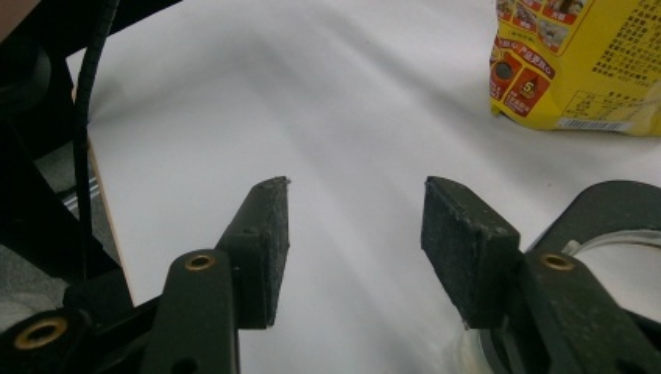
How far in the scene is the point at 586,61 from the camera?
155 mm

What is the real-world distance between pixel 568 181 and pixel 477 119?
0.213 feet

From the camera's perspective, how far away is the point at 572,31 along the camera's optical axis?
15.2cm

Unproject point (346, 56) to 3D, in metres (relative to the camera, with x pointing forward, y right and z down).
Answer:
(0.278, 0.014, -0.107)

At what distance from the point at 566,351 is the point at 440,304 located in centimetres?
12.6

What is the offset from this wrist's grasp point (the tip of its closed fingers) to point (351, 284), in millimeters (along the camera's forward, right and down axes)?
(69, 3, 46)

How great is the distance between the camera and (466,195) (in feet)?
0.292

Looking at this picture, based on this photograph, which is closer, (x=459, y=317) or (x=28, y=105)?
(x=459, y=317)

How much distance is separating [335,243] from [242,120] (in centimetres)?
12.7

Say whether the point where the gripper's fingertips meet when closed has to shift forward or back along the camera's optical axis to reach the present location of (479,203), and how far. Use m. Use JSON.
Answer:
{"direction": "back", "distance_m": 0.028}

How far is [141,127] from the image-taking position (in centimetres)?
27.7

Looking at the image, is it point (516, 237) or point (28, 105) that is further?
point (28, 105)

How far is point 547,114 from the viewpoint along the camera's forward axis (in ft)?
0.621

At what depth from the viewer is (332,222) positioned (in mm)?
202

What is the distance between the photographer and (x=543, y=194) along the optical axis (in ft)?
0.616

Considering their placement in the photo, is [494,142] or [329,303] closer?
[329,303]

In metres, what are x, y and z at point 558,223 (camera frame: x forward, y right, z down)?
(0.097, 0.066, 0.011)

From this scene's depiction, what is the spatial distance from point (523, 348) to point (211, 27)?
36.5 centimetres

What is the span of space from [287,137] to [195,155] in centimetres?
7.0

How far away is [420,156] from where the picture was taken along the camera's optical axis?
0.707 feet

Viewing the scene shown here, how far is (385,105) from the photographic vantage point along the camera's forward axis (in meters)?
0.243

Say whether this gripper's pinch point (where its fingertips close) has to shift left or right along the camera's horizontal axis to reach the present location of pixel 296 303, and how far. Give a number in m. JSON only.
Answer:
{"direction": "left", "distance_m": 0.026}

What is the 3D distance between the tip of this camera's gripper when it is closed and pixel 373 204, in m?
0.093

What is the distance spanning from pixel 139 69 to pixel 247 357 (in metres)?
0.283

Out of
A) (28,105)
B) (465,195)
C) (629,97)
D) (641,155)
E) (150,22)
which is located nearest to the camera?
(465,195)

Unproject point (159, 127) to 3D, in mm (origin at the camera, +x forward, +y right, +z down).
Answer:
(273, -137, -48)

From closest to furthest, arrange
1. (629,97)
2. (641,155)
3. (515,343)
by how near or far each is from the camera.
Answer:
(515,343) < (629,97) < (641,155)
